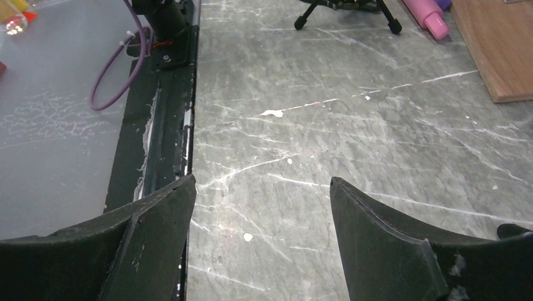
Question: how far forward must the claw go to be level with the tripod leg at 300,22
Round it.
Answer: 0.39 m

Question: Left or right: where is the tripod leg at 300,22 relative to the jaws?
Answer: right

